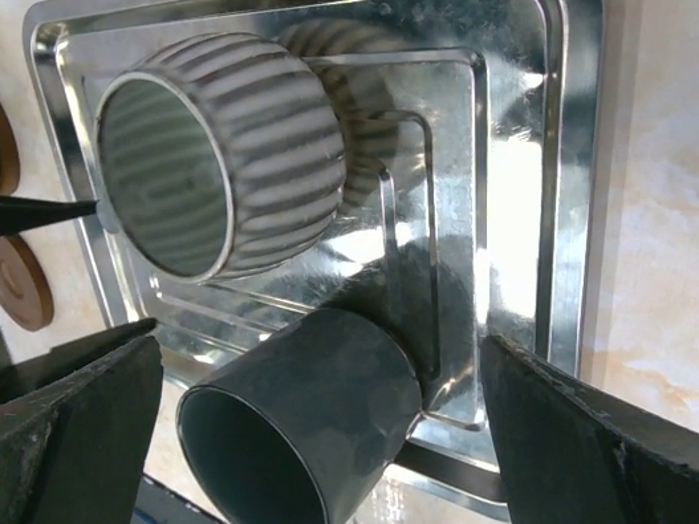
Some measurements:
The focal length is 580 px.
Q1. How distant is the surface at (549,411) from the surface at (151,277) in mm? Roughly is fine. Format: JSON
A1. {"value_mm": 341}

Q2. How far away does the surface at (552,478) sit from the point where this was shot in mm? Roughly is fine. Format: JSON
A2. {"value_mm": 102}

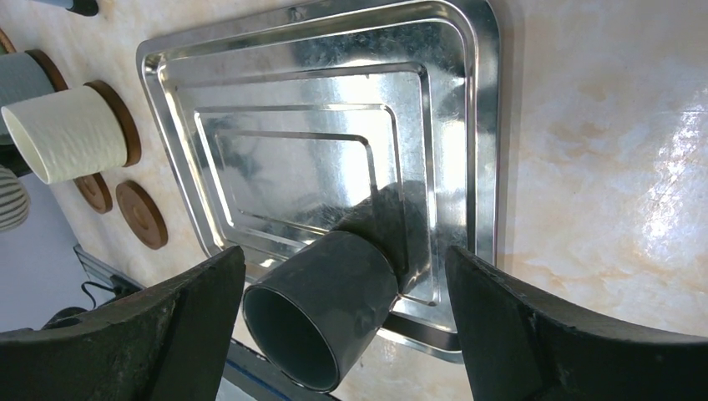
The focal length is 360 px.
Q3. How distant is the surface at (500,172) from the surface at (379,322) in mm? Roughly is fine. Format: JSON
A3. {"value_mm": 135}

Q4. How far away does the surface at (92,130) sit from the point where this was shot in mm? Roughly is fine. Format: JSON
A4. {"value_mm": 403}

